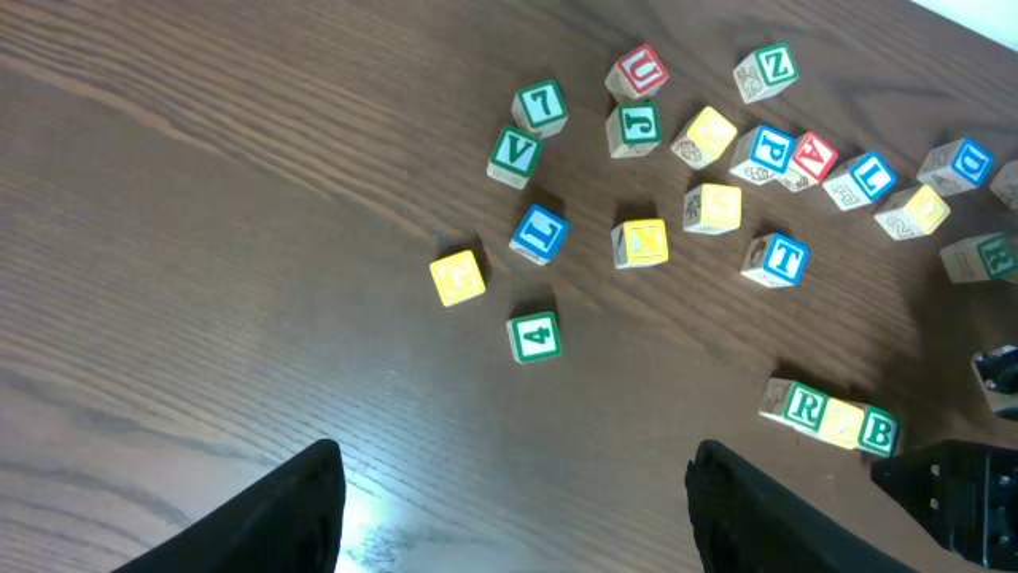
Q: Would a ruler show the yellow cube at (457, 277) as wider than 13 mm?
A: Yes.
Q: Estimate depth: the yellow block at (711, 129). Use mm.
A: 376
